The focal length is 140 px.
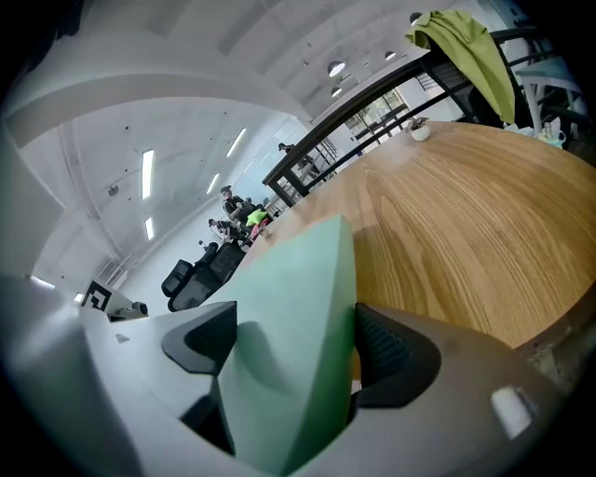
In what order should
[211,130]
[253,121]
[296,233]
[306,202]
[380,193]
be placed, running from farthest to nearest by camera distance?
[253,121], [211,130], [306,202], [296,233], [380,193]

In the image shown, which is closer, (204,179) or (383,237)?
(383,237)

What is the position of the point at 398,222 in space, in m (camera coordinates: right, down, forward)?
(0.173, -0.021, 0.210)

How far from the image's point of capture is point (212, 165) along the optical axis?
4750 millimetres

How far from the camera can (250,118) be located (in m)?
4.045

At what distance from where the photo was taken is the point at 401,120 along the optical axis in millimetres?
533

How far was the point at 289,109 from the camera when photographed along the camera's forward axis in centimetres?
310.0

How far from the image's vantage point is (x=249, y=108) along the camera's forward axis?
3.651 meters

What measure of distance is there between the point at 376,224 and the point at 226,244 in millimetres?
1633

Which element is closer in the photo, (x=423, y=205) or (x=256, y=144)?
(x=423, y=205)

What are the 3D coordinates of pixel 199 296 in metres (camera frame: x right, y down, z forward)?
(-0.820, 0.526, 0.982)

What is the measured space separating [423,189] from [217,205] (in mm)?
7246

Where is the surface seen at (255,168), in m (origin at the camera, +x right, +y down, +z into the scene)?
(-1.719, -2.714, 5.336)

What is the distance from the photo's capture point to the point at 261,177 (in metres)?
5.501

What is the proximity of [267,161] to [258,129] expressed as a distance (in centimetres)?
126.9

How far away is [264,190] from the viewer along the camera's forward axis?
225.01 inches

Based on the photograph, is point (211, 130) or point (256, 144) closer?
point (211, 130)

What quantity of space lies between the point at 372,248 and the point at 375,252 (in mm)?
14

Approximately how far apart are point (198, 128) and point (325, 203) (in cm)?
454.9

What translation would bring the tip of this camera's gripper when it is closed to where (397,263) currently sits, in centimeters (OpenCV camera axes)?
(14.3, -1.3, 6.0)

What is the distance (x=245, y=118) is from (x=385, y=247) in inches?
233.40

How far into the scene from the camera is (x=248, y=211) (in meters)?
2.263

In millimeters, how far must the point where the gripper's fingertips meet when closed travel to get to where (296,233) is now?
410

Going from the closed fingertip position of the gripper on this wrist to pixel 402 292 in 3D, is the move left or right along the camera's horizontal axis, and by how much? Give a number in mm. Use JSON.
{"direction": "right", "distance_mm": 131}

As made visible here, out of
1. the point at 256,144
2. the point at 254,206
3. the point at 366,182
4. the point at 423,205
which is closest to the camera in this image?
the point at 423,205

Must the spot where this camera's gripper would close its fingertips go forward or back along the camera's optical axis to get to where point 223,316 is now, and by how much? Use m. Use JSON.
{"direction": "back", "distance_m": 0.020}

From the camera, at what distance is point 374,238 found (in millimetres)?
229
